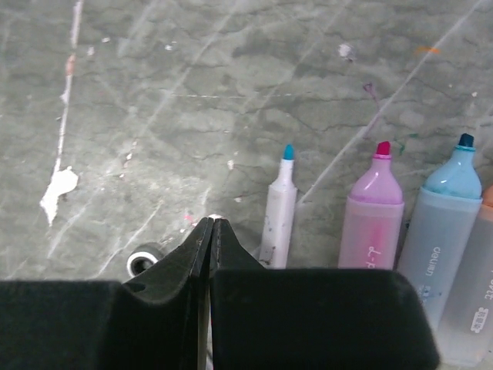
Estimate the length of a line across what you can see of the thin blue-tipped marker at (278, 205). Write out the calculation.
Real size ≈ 1.3 cm
Edges: (267, 204), (294, 208)
Size in the image = sqrt((294 - 267)^2 + (208 - 204)^2) = 27 px
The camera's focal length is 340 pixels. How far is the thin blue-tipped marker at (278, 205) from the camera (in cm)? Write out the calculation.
Distance = focal length * real size / size in the image = 340 * 1.3 / 27 = 16.4 cm
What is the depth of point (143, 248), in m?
0.173
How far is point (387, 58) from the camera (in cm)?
13.7
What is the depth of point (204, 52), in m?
0.145
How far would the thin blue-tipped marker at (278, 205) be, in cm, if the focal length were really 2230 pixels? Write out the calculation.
Distance = focal length * real size / size in the image = 2230 * 1.3 / 27 = 107.4 cm
